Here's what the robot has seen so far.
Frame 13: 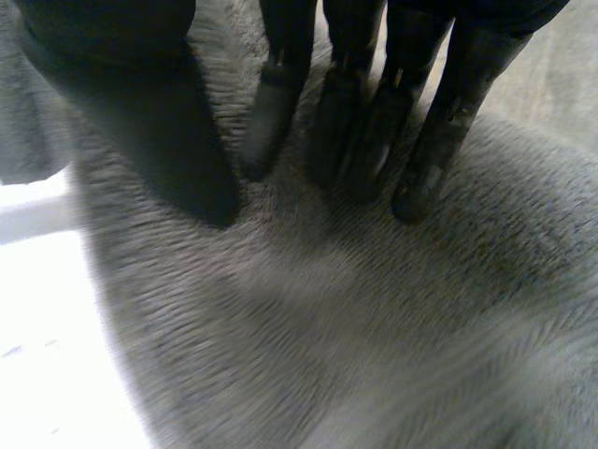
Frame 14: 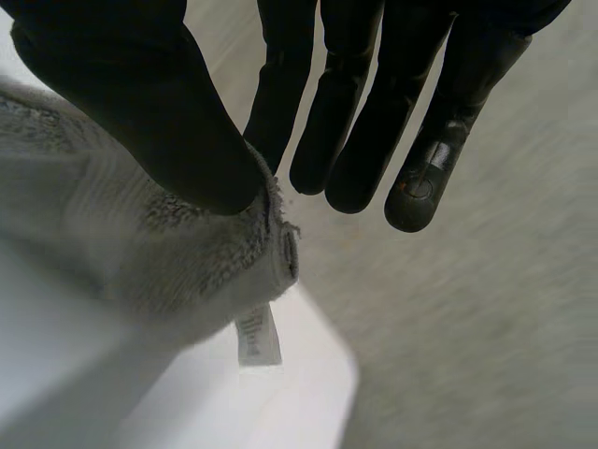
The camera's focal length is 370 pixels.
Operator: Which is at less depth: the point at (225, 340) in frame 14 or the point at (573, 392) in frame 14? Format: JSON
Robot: {"answer": "point at (225, 340) in frame 14"}
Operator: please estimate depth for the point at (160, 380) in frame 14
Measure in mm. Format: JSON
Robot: {"answer_mm": 385}
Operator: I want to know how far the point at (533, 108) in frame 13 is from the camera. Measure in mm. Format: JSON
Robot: {"answer_mm": 571}
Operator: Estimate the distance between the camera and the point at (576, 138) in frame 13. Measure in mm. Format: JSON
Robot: {"answer_mm": 544}
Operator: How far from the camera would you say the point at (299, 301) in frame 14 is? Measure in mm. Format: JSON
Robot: {"answer_mm": 716}
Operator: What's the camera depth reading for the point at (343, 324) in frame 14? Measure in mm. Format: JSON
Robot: {"answer_mm": 729}
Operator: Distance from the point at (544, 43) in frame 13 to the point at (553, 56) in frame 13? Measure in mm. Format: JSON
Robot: {"answer_mm": 24}
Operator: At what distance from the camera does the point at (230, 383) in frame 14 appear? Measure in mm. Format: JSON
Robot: {"answer_mm": 456}
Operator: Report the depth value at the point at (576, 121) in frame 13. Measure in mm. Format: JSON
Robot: {"answer_mm": 539}
